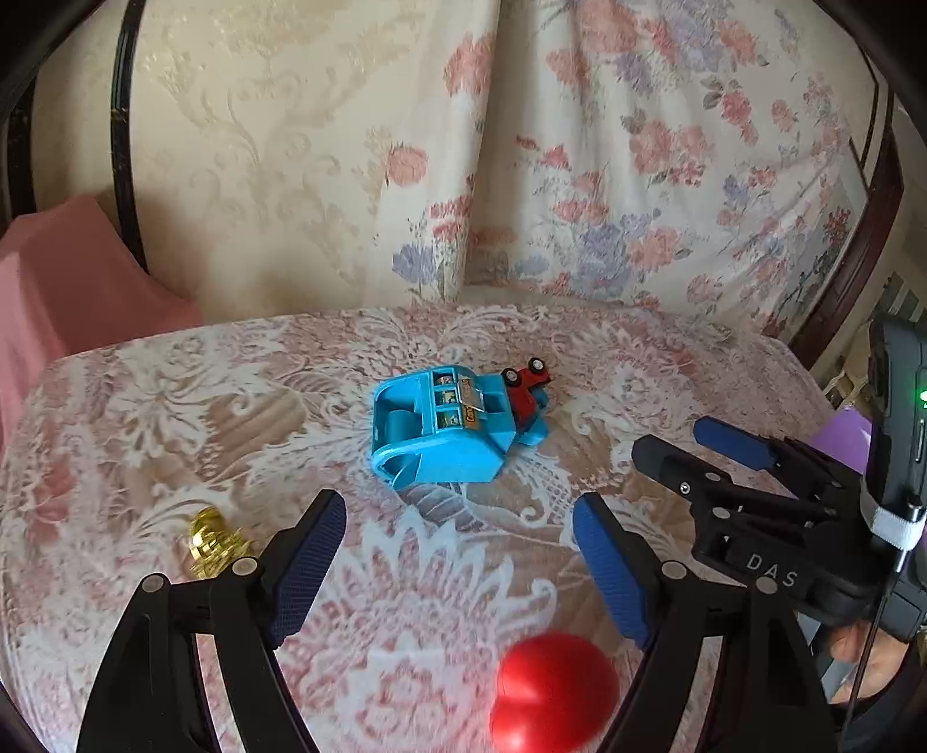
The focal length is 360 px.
- Suppose the red heart-shaped toy were placed in the blue toy vehicle's spot. Would it appear larger in the camera image than it does now?
= no
- Would a student be correct in claiming the camera is closer to the red heart-shaped toy than to the blue toy vehicle?
= yes
